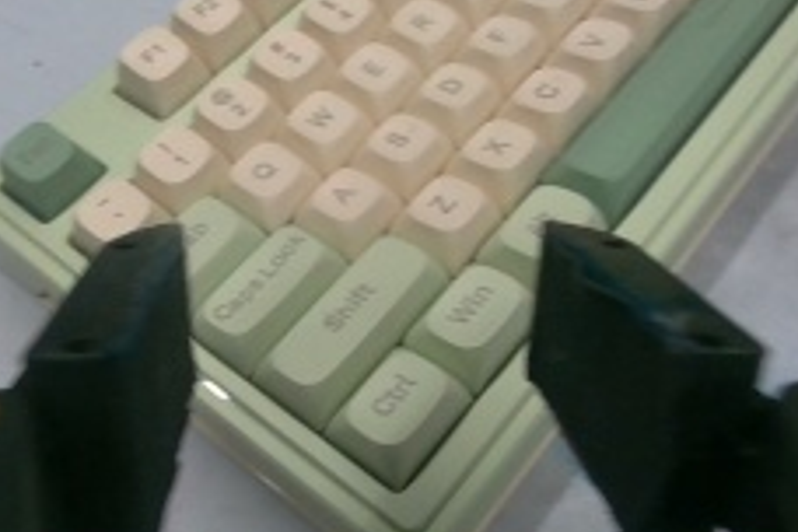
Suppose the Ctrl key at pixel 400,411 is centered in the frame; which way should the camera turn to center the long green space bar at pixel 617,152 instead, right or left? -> Right
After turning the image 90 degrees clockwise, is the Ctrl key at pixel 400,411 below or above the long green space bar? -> Above
